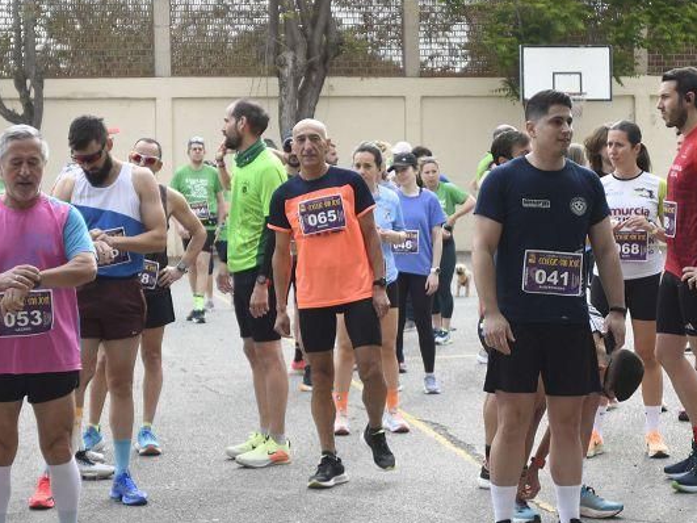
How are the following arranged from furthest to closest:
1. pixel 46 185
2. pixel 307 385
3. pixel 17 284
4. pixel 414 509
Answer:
pixel 46 185 → pixel 307 385 → pixel 414 509 → pixel 17 284

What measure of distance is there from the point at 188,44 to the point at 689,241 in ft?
73.9

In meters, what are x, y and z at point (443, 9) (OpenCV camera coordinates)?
(1.99, -5.30, 30.47)

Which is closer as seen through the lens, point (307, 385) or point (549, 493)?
point (549, 493)

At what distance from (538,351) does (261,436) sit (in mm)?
2969

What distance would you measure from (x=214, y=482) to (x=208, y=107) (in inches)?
854

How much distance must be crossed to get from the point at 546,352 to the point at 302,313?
227cm

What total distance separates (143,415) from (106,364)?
1302 millimetres

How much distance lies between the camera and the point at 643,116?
31.1 meters

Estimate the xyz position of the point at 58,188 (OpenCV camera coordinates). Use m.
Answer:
(-1.65, -0.41, 8.28)

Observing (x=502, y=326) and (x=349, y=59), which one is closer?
(x=502, y=326)

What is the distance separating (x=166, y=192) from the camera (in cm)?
880

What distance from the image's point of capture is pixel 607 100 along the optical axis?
29.0 metres

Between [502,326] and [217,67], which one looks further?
[217,67]

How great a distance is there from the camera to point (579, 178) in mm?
6565

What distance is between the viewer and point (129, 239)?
7.77 metres

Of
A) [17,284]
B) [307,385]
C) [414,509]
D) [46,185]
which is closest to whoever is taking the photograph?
[17,284]

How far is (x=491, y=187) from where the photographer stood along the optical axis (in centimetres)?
649

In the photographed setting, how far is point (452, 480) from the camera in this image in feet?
27.3

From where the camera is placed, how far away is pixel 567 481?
6.55 meters

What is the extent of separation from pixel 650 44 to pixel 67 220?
2592cm

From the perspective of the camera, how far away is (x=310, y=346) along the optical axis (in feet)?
27.5

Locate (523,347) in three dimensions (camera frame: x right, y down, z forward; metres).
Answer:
(0.78, 0.39, 6.48)
